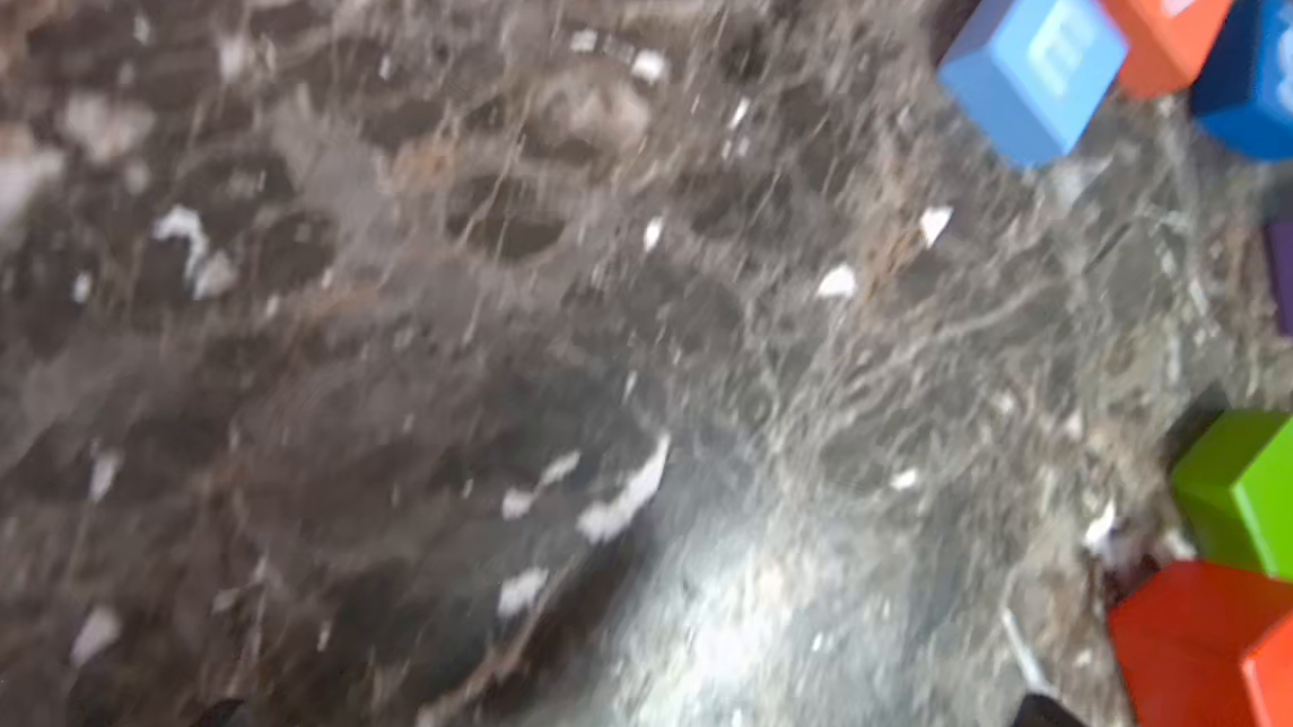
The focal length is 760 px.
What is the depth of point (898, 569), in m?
0.15
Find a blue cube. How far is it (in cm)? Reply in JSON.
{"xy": [1260, 98], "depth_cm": 18.1}
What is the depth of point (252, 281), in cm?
11.3
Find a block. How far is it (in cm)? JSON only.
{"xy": [1034, 57], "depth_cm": 15.5}
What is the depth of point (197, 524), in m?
0.11
